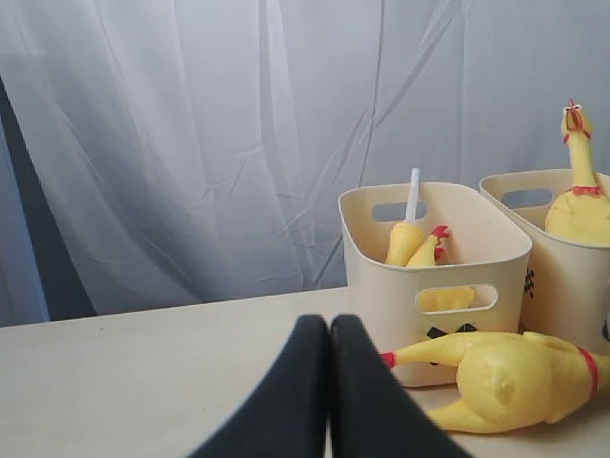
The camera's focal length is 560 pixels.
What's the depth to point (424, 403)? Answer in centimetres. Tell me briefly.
In camera coordinates, point (424, 403) has a depth of 56.1 cm.
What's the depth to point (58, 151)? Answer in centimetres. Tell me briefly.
In camera coordinates, point (58, 151) has a depth of 91.7 cm.
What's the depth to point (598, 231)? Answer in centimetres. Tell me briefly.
In camera coordinates, point (598, 231) has a depth of 64.3 cm.
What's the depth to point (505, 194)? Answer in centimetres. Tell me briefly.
In camera coordinates, point (505, 194) has a depth of 76.8 cm.
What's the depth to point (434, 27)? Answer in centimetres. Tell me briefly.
In camera coordinates, point (434, 27) has a depth of 80.0 cm.
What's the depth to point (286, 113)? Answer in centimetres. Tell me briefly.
In camera coordinates, point (286, 113) has a depth of 83.0 cm.
